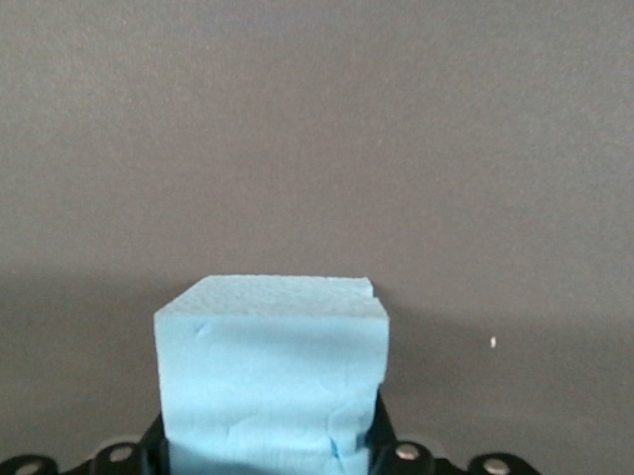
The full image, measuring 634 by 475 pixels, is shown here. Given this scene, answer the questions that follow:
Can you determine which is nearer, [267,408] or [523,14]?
[267,408]

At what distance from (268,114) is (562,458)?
6.27 inches

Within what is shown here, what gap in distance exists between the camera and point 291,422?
123 mm

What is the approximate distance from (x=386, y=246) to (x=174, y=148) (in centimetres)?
8.1

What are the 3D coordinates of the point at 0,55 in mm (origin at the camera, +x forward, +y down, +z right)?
(165, -64, -111)

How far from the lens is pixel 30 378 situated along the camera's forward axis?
173 millimetres

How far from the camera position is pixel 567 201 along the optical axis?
16.6cm

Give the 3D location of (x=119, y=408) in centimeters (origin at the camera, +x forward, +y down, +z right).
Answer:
(17.3, 6.3, -7.3)

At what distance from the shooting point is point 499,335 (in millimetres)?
169

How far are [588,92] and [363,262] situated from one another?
3.67 inches

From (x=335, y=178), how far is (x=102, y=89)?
0.284 ft

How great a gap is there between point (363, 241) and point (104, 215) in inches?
3.63

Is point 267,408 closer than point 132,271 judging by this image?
Yes

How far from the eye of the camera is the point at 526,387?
170 mm

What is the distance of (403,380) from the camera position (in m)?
0.17

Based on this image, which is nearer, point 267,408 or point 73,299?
point 267,408

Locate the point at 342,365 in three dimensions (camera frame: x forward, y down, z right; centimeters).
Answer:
(12.1, 3.2, 0.6)

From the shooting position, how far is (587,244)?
0.17 meters

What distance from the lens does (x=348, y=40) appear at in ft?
0.54

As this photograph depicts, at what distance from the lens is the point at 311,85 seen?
164 mm

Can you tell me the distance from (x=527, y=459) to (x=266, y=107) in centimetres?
15.4
